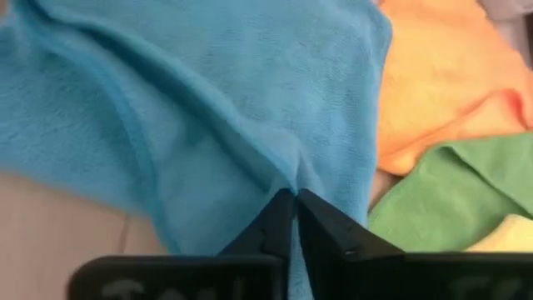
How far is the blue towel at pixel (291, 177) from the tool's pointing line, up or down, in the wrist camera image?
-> 0.6 cm up
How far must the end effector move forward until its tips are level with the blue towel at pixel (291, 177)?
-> 0.7 cm
